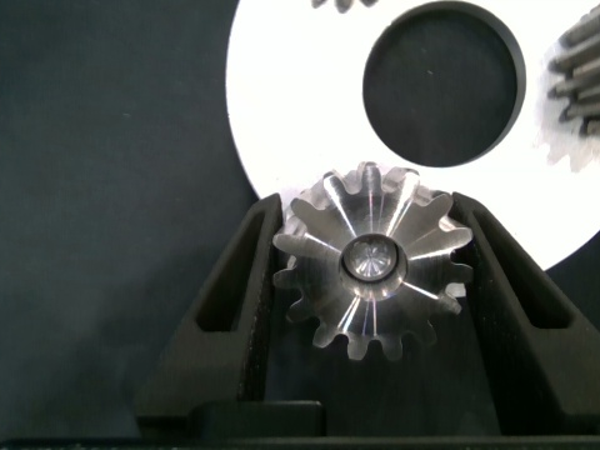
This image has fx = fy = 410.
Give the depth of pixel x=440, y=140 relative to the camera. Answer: That's 131 mm.
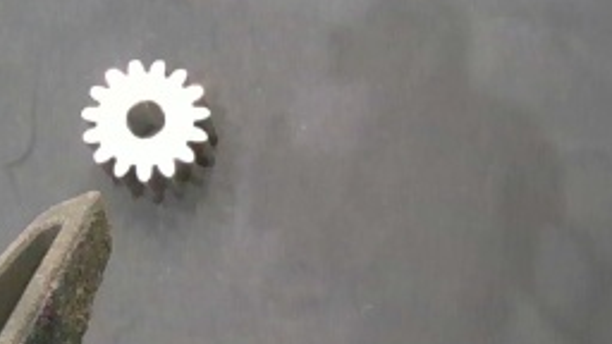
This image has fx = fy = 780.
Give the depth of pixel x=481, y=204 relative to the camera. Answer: That's 334 mm.
